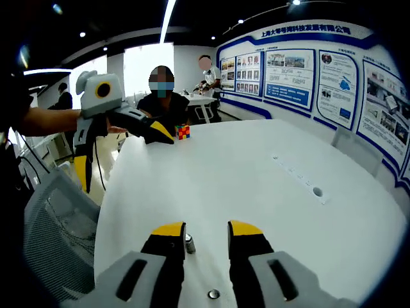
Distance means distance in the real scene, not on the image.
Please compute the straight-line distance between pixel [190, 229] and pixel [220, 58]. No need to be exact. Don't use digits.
sixteen feet
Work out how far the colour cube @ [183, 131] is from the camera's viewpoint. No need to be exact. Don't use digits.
two feet
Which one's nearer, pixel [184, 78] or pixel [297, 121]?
pixel [297, 121]
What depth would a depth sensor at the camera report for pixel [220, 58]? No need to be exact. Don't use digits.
twelve feet
